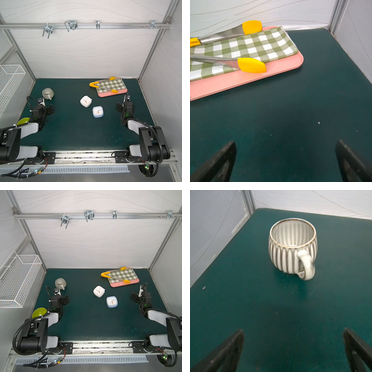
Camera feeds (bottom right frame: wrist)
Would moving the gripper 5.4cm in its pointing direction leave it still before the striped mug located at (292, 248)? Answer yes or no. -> yes
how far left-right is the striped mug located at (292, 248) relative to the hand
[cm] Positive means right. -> -0.3
